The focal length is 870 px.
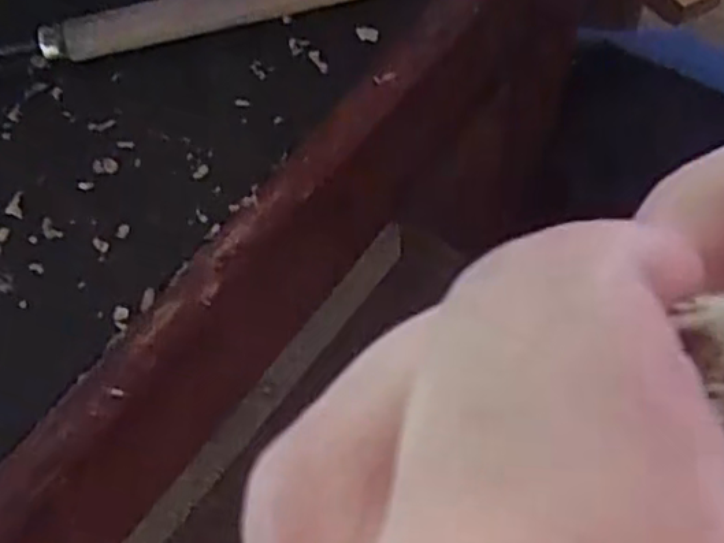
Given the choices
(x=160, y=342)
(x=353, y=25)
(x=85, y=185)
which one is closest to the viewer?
(x=160, y=342)

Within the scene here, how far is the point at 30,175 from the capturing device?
21.9 centimetres

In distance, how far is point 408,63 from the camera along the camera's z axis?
23.8 cm

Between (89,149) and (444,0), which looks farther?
(444,0)

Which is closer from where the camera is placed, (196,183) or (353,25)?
(196,183)

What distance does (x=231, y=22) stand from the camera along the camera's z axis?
0.779 ft

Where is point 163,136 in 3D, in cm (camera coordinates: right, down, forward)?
(-5.2, -3.5, 22.6)

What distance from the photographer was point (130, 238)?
0.697 feet

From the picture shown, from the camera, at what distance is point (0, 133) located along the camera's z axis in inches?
8.89

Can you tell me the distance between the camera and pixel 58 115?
229mm

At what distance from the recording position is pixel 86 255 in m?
0.209

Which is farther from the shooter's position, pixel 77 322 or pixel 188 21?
pixel 188 21

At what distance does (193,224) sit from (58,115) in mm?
52

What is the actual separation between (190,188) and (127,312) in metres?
0.037

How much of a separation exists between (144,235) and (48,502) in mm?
66

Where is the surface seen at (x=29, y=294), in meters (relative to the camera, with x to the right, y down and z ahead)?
(-0.079, 0.006, 0.204)

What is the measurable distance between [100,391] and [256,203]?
0.194ft

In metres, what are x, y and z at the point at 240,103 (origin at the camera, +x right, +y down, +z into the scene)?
(-0.032, -0.045, 0.230)

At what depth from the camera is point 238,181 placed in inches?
8.62

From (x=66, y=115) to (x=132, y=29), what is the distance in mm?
30

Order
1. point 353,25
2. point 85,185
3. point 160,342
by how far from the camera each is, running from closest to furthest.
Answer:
point 160,342 < point 85,185 < point 353,25

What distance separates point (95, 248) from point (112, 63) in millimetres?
57

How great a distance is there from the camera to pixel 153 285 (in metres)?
0.206
